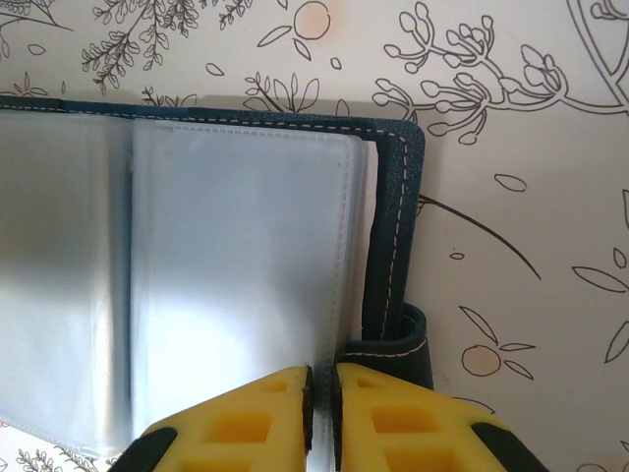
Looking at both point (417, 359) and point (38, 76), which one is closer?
point (417, 359)

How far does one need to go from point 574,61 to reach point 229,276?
0.088 metres

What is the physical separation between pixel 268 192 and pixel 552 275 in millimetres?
65

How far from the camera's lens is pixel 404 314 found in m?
0.089

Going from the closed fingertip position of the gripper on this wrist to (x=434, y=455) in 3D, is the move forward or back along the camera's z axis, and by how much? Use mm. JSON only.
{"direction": "back", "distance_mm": 35}

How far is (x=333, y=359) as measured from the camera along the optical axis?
0.088 m

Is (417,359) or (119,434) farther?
(119,434)

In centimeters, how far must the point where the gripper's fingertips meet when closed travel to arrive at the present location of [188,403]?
4.0

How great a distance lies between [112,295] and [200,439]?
5.9cm

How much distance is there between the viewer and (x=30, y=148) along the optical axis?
0.105m

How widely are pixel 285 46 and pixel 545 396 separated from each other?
4.03 inches

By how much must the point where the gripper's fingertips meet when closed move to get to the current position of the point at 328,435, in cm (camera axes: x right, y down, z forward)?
(0.2, 1.3, 0.0)

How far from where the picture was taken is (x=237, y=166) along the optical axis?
8.9 centimetres

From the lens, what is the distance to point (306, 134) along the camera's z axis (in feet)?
0.272

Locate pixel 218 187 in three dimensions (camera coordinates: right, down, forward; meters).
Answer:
(-0.024, -0.012, 0.092)

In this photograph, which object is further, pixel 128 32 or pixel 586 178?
pixel 128 32

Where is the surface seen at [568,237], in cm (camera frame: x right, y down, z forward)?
(5.4, 0.0, 8.1)

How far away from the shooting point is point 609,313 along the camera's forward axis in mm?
81

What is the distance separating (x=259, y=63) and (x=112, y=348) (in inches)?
3.41

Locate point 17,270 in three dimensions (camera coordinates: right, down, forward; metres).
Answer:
(-0.090, 0.011, 0.114)

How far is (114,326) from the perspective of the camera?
0.105 m

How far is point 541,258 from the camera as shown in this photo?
8.3 cm

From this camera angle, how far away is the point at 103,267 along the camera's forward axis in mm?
102

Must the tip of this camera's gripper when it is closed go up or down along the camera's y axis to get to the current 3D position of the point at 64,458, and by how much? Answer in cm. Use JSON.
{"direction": "down", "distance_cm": 4.4}

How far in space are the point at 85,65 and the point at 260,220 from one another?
0.242 feet
